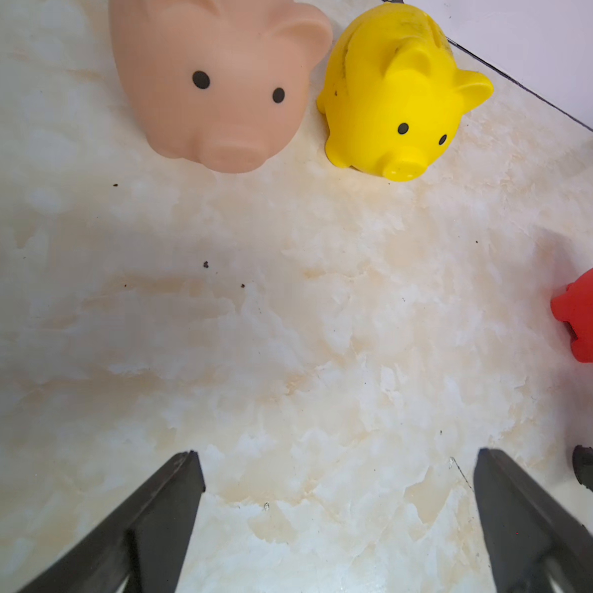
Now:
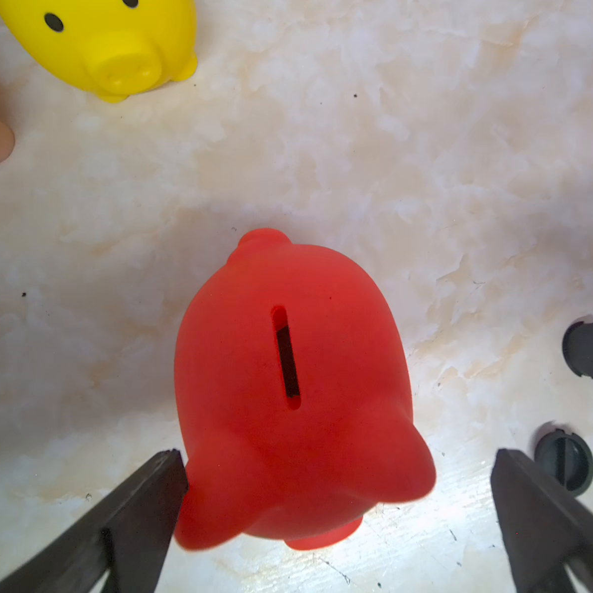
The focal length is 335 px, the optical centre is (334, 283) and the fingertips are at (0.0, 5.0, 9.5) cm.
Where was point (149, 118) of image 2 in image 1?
[358, 190]
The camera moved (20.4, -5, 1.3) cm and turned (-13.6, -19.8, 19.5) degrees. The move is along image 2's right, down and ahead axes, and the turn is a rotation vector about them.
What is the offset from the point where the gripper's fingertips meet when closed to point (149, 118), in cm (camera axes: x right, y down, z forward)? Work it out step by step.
In image 1: (358, 190)
Lens distortion: small
With the camera's turn undone = (358, 190) rotated by (13.6, 19.8, -19.5) degrees = (434, 61)
Shift in x = 434 - 149 = 285 px
Pixels from centre = 434 - 334 = 100 px
Depth = (focal length * move right - pixels from centre * move ahead) / shift = (335 * 20.4 - 100 * 1.3) / 285 = (6834 - 130) / 285 = 6704 / 285 = 23.5 cm
Right of the camera: about -13.0 cm
Down from the camera: about -10.8 cm
Offset = (right, down, depth) - fingertips = (-13.0, -10.8, 23.5) - (0.0, 5.0, 9.5) = (-13.0, -15.8, 14.0) cm
Between the fingers? no
